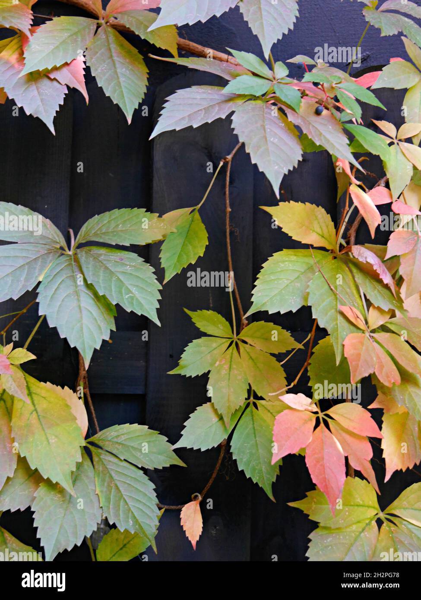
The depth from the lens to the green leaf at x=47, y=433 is 66.3 centimeters.
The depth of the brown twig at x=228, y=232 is 76.5 centimeters.
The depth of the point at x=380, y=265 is 68.2 centimeters.
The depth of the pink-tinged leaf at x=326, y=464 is 64.3 centimeters.
